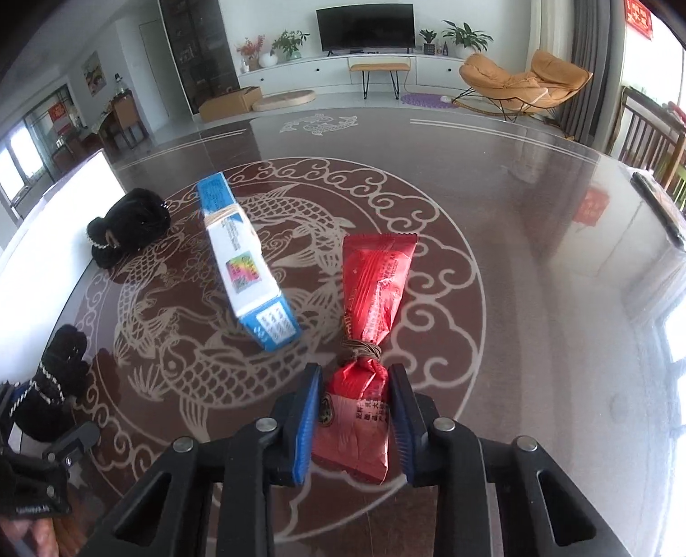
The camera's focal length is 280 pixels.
How far back from the lens is the crinkled red packet @ x=370, y=298 (metres)? Answer: The crinkled red packet @ x=370, y=298 sits about 0.116 metres away.
Estimate depth: the point at x=315, y=289. I need it in metres. Answer: 0.164 metres.
Is the point at x=335, y=470 in excess of 0.2 metres from the lens? True or false? Answer: false
What distance separates the point at x=582, y=305 from the camera (metres)? Answer: Its depth is about 0.131 metres.
